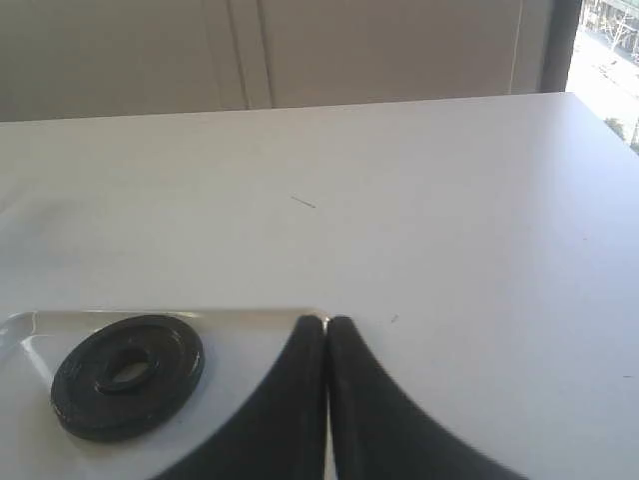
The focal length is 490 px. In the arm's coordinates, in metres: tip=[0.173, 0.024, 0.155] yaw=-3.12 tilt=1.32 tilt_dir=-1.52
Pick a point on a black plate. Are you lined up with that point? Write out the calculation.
Black plate: at (128, 375)
Where the gripper would land if lowered straight down: below the image
Gap right in the image ≈ -0.136 m
Gap up in the image ≈ 0.127 m
Image right, in the arm's axes = (cos(yaw), sin(yaw)) = (cos(-3.12), sin(-3.12)) = (-1.000, -0.022)
Image up, in the arm's axes = (-sin(yaw), cos(yaw)) = (0.022, -1.000)
Move = gap right × image right + gap up × image up = -0.136 × (-1.000, -0.022) + 0.127 × (0.022, -1.000) = (0.139, -0.124) m
Goal = tip + move = (0.173, 0.024) + (0.139, -0.124) = (0.312, -0.100) m
Distance to move = √(0.139² + (-0.124)²) = 0.186 m
Lined up (within 0.02 m)? 0.186 ≥ 0.02, so no
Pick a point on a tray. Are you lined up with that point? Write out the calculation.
Tray: at (22, 339)
Where the gripper would land if lowered straight down: below the image
Gap right in the image ≈ -0.222 m
Gap up in the image ≈ 0.161 m
Image right, in the arm's axes = (cos(yaw), sin(yaw)) = (cos(-3.12), sin(-3.12)) = (-1.000, -0.022)
Image up, in the arm's axes = (-sin(yaw), cos(yaw)) = (0.022, -1.000)
Move = gap right × image right + gap up × image up = -0.222 × (-1.000, -0.022) + 0.161 × (0.022, -1.000) = (0.226, -0.156) m
Goal = tip + move = (0.173, 0.024) + (0.226, -0.156) = (0.399, -0.132) m
Distance to move = √(0.226² + (-0.156)²) = 0.275 m
Lined up (within 0.02 m)? 0.275 ≥ 0.02, so no
